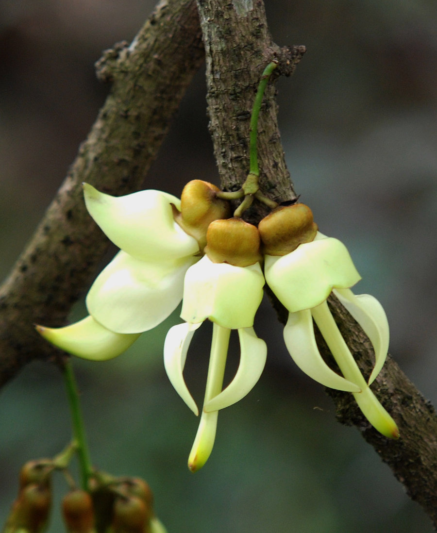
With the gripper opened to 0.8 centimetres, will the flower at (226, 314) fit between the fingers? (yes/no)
No.
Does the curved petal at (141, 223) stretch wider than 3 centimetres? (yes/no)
No.
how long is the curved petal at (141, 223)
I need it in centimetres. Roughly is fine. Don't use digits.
Three centimetres.
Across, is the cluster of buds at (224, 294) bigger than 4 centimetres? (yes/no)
Yes.
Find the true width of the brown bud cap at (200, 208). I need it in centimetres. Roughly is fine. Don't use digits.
One centimetre.
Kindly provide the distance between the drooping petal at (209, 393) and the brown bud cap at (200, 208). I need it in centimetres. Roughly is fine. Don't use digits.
Four centimetres.
